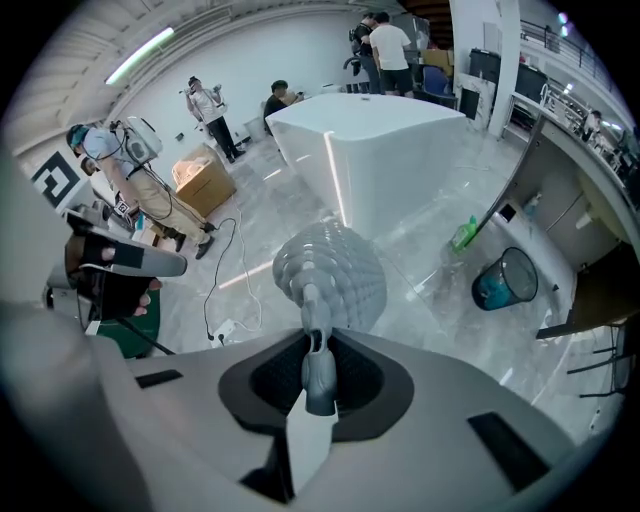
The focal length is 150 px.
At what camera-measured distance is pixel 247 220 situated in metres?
1.308

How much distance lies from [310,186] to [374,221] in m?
0.740

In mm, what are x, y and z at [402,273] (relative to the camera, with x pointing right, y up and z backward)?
(450, -91, -726)

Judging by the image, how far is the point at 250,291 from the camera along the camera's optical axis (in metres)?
0.928

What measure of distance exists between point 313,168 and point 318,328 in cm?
95.9

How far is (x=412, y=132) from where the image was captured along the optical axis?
40.0 cm

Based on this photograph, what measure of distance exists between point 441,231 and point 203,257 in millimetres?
1913

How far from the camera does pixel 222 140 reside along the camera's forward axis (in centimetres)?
226.5

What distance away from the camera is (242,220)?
1334mm

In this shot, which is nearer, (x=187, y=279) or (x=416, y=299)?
(x=416, y=299)

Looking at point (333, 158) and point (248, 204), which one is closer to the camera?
point (333, 158)

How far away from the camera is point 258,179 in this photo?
1671 mm

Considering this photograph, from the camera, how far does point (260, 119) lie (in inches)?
93.96

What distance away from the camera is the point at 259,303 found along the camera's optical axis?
869 mm

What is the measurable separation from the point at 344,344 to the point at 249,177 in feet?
7.309

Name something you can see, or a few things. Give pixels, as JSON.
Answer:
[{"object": "mat", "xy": [330, 272]}]

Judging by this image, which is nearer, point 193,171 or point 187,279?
point 187,279

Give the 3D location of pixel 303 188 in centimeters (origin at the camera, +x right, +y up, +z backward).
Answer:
(-11.6, 61.3, -130.0)
